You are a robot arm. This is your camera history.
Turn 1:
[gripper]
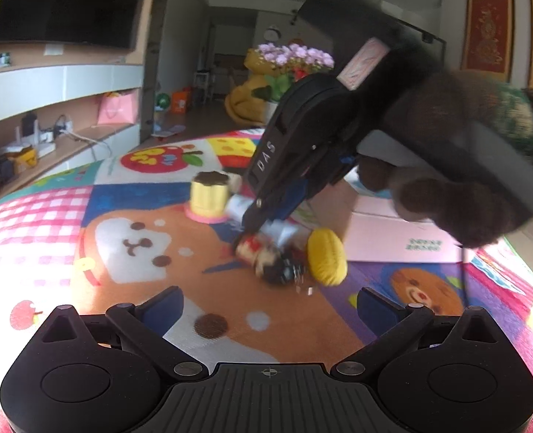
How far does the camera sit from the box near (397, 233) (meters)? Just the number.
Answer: 0.242
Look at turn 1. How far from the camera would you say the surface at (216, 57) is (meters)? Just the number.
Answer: 5.173
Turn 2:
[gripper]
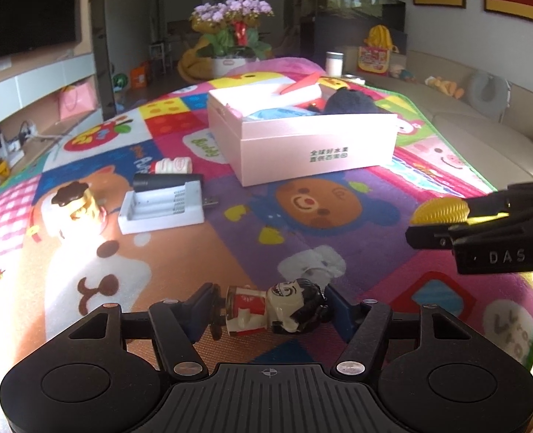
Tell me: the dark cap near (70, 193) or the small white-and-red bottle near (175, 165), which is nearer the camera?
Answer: dark cap
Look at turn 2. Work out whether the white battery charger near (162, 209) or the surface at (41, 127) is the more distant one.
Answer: surface at (41, 127)
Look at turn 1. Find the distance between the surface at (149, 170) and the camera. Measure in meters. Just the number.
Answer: 0.377
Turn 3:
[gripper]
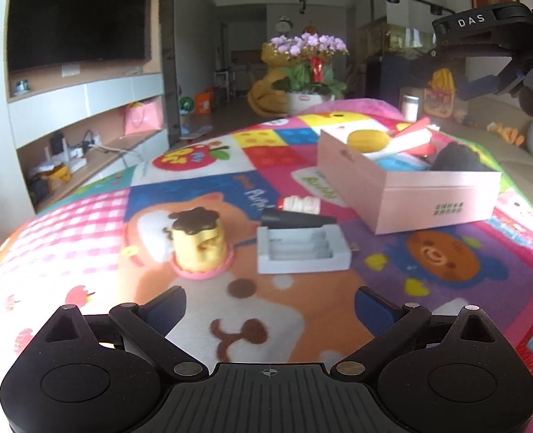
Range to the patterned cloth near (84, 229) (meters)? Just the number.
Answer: 0.275
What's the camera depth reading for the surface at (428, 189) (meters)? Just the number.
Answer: 0.246
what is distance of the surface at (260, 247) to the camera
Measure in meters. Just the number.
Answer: 0.224
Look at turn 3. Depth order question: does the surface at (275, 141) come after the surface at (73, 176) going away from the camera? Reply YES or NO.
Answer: NO
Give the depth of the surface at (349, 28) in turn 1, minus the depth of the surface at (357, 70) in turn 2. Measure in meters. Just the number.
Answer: -1.800
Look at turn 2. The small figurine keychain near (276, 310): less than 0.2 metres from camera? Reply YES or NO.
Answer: YES
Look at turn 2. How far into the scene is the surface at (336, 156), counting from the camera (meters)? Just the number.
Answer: 0.296
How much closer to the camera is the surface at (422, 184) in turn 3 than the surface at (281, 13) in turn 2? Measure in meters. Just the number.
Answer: 4.237
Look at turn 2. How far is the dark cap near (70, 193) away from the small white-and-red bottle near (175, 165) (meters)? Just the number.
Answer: 0.113
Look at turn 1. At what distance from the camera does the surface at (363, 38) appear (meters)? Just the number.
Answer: 0.098
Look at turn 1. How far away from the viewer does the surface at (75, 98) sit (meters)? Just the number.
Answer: 1.179
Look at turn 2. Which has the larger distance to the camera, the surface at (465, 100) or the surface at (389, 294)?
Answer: surface at (465, 100)
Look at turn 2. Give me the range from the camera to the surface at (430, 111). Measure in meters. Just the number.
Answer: 1.120
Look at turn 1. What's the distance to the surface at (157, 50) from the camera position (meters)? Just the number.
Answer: 2.231
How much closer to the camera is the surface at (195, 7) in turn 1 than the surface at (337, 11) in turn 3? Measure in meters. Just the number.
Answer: 0.734
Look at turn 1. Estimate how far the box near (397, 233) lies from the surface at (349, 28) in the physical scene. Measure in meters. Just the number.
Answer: 0.195
